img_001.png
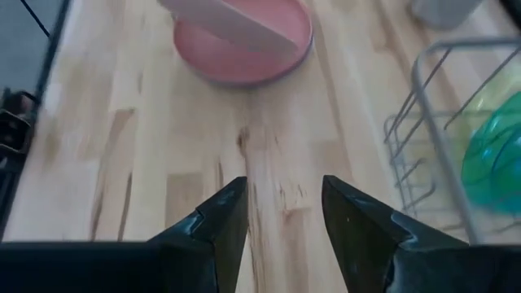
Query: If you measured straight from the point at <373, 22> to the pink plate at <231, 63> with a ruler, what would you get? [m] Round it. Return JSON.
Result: {"value_m": 0.24}
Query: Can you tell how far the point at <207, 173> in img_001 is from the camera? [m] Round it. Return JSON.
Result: {"value_m": 0.33}
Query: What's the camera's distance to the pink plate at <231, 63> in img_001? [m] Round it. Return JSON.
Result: {"value_m": 0.39}
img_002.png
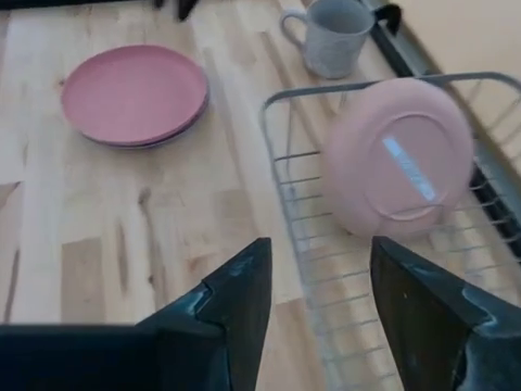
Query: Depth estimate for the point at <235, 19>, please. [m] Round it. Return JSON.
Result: {"value_m": 0.67}
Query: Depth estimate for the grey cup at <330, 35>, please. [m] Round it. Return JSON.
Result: {"value_m": 0.52}
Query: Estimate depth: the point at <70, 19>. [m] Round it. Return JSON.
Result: {"value_m": 0.66}
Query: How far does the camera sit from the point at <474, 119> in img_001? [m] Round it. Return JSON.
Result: {"value_m": 0.35}
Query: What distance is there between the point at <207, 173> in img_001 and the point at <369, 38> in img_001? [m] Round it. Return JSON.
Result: {"value_m": 0.32}
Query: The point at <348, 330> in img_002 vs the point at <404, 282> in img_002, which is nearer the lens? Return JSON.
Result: {"value": "point at <404, 282> in img_002"}
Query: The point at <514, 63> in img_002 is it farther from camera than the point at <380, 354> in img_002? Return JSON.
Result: {"value": true}
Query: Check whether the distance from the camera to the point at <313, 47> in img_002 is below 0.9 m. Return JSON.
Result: {"value": true}
